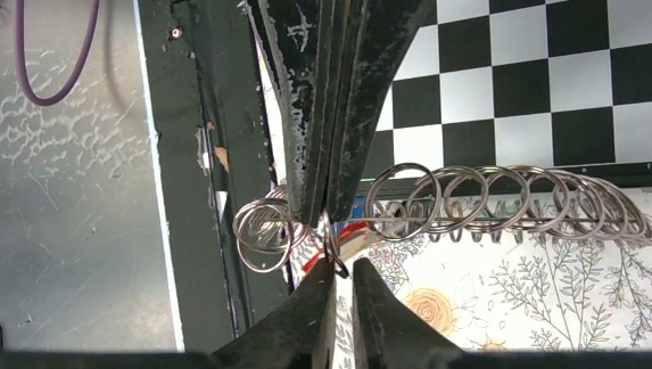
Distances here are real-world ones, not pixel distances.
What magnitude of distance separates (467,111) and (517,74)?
3.9 cm

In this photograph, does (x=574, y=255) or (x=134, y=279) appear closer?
(x=574, y=255)

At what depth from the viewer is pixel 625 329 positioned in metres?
0.302

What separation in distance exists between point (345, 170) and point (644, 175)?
256 mm

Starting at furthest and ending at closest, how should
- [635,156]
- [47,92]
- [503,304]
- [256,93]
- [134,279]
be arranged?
[47,92]
[134,279]
[256,93]
[503,304]
[635,156]

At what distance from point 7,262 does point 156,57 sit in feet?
0.995

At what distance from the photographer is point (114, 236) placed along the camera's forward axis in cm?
49.9

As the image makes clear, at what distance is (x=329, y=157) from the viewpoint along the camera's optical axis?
0.111m

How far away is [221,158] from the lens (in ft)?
1.471

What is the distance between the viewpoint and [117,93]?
0.507 meters

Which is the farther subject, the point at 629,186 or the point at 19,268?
the point at 19,268

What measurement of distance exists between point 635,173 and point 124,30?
470 millimetres

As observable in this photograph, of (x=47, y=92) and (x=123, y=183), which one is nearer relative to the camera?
(x=123, y=183)

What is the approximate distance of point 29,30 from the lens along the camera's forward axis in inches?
22.60

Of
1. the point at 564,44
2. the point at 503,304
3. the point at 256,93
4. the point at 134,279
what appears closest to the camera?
the point at 564,44

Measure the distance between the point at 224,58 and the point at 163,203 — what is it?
147 mm

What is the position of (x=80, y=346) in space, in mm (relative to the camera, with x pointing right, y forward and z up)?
(-256, 512, -169)

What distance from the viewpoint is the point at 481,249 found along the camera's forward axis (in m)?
0.344

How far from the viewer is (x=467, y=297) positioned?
347 mm

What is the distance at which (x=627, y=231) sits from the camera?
29.7 centimetres

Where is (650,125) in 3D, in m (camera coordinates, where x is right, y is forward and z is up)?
(0.195, 0.288, 0.035)

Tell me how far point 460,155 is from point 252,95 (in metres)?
0.196

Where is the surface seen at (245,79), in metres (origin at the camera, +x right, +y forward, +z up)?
(-0.071, 0.443, 0.092)
